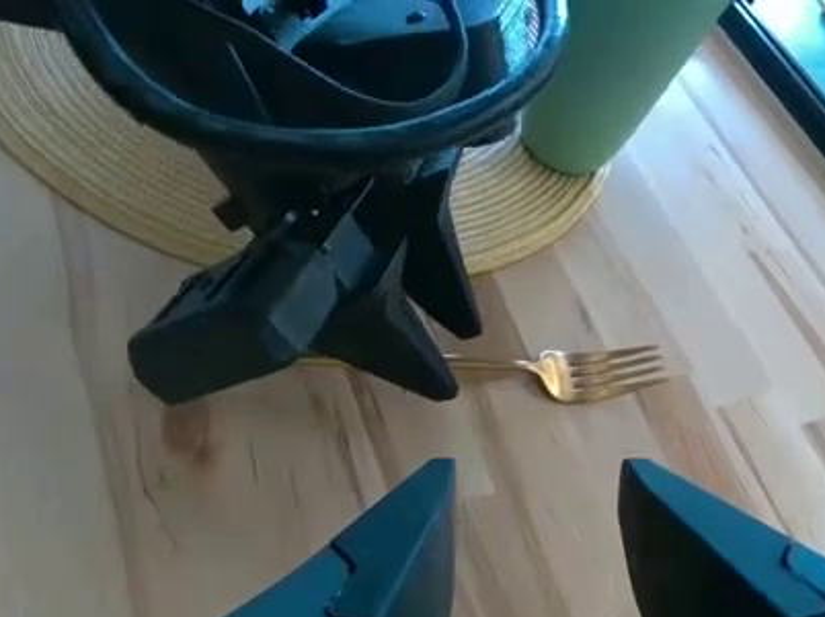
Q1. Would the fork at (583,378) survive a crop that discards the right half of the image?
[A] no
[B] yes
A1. [A] no

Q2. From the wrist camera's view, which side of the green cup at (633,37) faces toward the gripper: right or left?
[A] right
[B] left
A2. [B] left

